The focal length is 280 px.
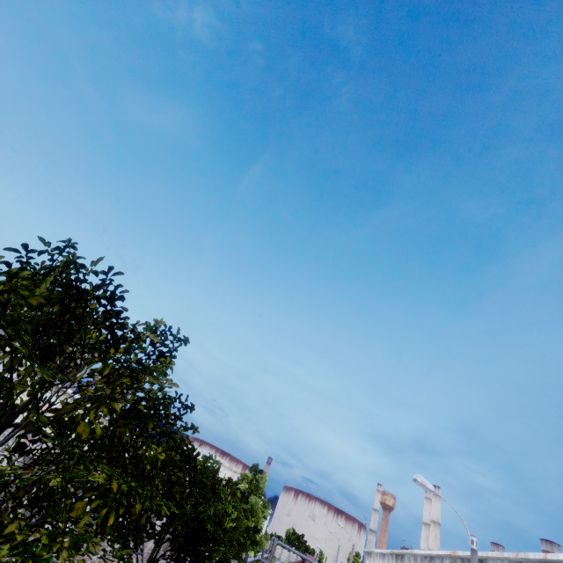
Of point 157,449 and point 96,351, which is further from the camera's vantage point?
point 157,449

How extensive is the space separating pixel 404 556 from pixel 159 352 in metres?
40.2

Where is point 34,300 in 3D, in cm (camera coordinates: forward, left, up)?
(434, 381, -29)

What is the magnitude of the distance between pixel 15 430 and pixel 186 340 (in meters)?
3.84

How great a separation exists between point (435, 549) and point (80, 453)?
101240 millimetres

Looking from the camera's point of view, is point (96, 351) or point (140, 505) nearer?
point (96, 351)

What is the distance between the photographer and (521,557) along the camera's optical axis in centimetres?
1415

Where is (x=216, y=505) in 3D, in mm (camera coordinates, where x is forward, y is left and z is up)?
(11312, 2598, -8997)

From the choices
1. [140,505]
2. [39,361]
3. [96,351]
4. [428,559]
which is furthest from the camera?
[428,559]

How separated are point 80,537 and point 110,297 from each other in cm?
331

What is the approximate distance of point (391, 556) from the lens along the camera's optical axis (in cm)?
3447

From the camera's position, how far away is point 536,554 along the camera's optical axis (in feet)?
43.7

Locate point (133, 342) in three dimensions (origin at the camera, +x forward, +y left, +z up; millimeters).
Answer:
(6309, 3322, -1370)

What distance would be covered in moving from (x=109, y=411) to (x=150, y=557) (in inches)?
480

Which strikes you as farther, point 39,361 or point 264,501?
point 264,501

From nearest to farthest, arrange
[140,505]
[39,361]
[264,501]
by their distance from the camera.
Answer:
[39,361] → [140,505] → [264,501]

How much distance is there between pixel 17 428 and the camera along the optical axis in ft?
13.0

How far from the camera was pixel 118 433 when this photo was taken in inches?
189

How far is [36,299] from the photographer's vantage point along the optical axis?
14.3ft

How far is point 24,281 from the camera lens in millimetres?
4254

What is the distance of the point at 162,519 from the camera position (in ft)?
17.8

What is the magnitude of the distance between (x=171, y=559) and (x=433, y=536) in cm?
9087

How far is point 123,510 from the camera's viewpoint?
13.1 ft
